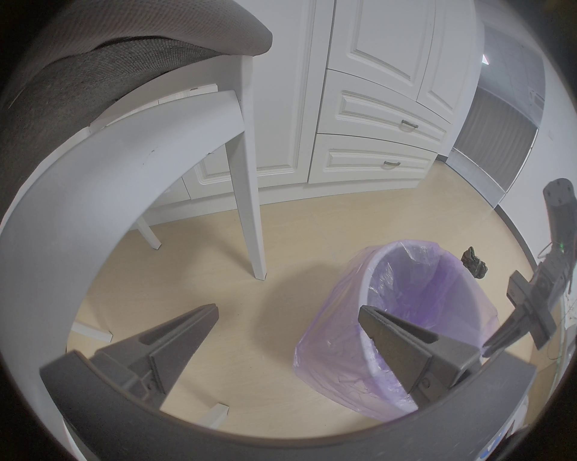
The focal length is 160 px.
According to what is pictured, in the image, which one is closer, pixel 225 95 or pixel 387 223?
pixel 225 95

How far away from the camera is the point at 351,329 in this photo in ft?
0.443

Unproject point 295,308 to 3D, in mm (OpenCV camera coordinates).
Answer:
(17, 186, 352)

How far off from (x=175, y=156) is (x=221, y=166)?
40.0 centimetres

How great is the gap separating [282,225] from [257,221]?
0.285m

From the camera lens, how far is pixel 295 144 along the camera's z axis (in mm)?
422

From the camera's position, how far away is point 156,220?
1.528 feet

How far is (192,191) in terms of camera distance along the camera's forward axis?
1.411 feet

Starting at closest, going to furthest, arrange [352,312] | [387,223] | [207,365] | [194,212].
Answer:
[352,312], [207,365], [194,212], [387,223]

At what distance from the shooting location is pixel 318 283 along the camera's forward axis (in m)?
0.398

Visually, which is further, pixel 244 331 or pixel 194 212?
pixel 194 212

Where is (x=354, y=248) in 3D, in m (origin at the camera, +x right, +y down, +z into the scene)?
(0.214, 0.055, 0.479)

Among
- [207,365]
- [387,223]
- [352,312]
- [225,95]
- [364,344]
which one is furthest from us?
[387,223]

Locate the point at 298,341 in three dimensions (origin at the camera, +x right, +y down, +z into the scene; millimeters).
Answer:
(23, 245, 302)

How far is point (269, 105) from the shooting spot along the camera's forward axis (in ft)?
1.046

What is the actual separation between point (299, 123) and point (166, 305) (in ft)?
1.979

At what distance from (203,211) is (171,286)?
27.7cm

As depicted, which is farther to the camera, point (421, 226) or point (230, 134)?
point (421, 226)

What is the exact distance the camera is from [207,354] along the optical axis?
263 mm

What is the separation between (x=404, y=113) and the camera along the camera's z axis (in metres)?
0.397

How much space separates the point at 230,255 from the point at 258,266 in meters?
0.140

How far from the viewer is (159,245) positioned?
0.424 metres

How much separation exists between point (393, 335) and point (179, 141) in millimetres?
136
